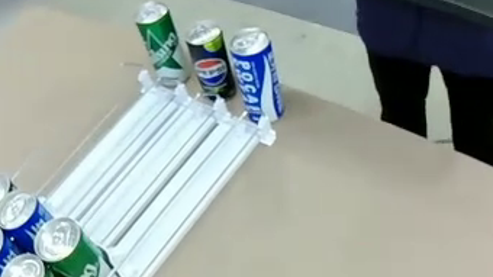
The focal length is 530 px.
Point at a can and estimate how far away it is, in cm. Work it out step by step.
Location: (250, 47)
Edge pixels: (238, 79), (276, 70)
Span in the image = √((276 − 238)² + (79 − 70)²) = 39 px
Real span ≈ 5.0 cm
Depth = focal length × real span / span in the image = 530 × 5.0 / 39 = 67.9 cm
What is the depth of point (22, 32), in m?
1.00
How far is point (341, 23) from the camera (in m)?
2.10
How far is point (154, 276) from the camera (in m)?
0.63
